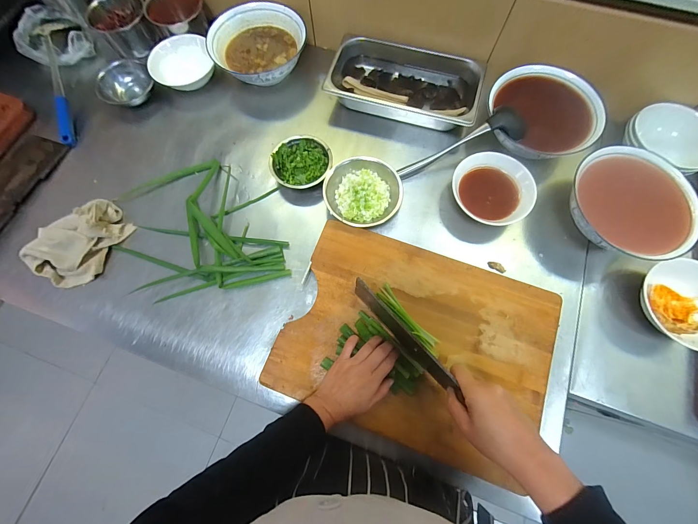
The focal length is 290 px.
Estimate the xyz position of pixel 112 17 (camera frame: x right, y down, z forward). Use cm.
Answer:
(-57.1, -59.1, 70.9)

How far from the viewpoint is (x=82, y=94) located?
2.304 feet

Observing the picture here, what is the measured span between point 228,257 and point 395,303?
32.4 cm

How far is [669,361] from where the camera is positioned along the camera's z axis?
20.66 inches

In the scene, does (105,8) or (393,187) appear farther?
(105,8)

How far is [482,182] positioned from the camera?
572 millimetres

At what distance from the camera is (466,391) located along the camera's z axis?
357 mm

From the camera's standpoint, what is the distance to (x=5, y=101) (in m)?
0.666

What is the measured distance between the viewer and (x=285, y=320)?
1.749 feet

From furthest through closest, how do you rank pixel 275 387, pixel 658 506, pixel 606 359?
pixel 658 506 → pixel 606 359 → pixel 275 387

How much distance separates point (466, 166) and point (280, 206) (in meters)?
0.378

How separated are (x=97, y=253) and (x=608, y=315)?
3.187ft

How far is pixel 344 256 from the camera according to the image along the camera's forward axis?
1.795ft

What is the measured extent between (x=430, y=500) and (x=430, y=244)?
1.399 ft

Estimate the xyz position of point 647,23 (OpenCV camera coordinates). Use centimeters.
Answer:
(54.0, -43.1, 53.0)

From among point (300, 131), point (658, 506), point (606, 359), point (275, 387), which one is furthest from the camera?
point (658, 506)

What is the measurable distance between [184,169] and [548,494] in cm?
77.6

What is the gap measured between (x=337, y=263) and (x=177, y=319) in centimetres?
31.0

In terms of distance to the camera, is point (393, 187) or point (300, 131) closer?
point (393, 187)

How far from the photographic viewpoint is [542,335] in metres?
0.511

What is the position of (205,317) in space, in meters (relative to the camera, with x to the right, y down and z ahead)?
(-0.261, 0.101, 0.532)

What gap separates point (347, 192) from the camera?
583 mm

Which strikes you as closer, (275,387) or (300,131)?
(275,387)
